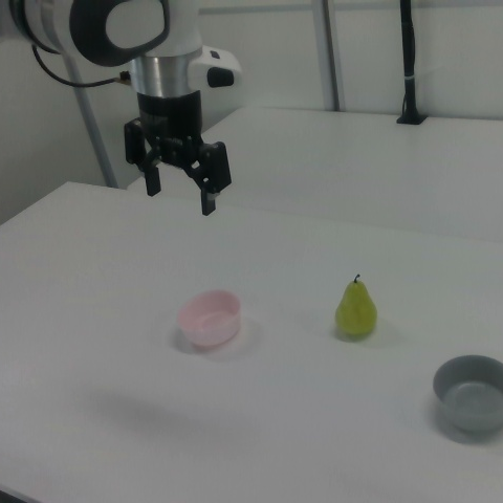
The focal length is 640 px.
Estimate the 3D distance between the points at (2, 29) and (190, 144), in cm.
23.3
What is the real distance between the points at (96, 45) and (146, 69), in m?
0.099
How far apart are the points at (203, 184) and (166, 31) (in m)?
0.203
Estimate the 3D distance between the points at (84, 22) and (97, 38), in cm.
1.8
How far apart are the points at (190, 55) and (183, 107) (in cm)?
6.4
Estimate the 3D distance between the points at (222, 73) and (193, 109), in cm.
5.8
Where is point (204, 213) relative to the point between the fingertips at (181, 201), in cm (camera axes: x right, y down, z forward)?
3.6, 1.7, -2.7
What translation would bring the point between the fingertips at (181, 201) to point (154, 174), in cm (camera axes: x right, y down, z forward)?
-3.7, -3.7, -0.1
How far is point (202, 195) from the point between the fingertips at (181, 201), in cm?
5.7
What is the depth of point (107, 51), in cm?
62.9
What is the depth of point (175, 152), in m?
0.798
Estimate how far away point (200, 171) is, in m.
0.815
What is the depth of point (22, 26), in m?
0.654
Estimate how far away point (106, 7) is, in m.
0.606
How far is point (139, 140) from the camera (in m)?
0.840
